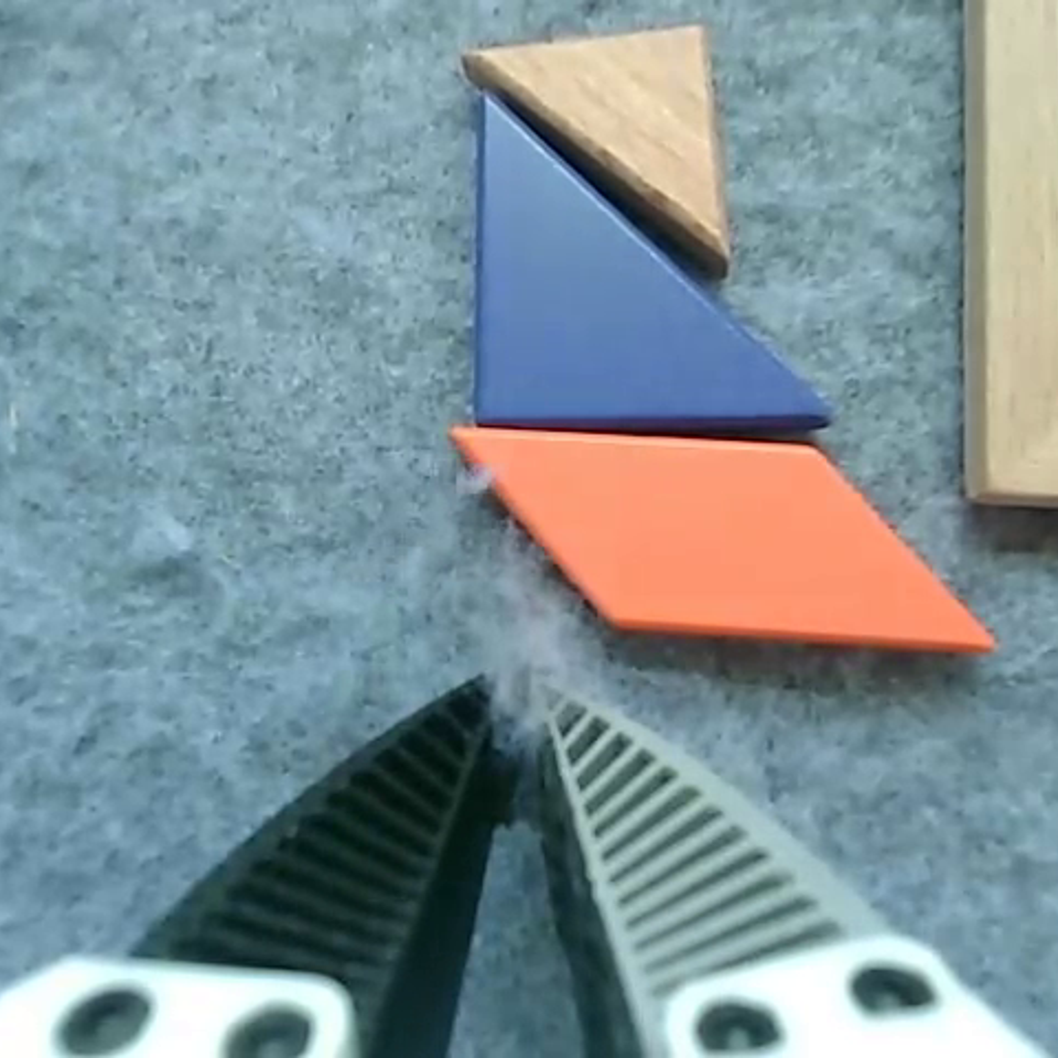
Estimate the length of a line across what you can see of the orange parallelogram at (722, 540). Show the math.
True size ≈ 2.4 cm
Edges: (716, 633), (729, 441)
Size in pixels = √((729 - 716)² + (633 - 441)²) = 192 px
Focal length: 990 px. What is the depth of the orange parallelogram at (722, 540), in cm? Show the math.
Distance from the camera = focal length × true size / size in pixels = 990 × 2.4 / 192 = 12.4 cm
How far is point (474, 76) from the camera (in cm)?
13.8
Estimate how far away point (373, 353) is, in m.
0.140
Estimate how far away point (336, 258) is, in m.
0.142
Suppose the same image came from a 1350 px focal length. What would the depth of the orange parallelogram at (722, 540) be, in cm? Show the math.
Distance from the camera = focal length × true size / size in pixels = 1350 × 2.4 / 192 = 16.9 cm
